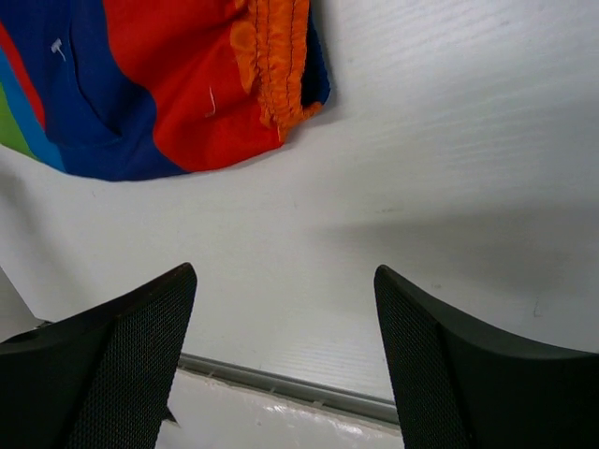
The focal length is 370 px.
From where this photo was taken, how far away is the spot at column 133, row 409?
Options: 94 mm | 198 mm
94 mm
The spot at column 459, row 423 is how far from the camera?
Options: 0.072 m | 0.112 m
0.072 m
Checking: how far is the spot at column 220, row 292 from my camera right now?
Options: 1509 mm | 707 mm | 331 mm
331 mm
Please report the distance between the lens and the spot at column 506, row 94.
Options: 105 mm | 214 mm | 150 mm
150 mm
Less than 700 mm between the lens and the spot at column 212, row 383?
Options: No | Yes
Yes
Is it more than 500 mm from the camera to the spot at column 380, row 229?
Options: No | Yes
No
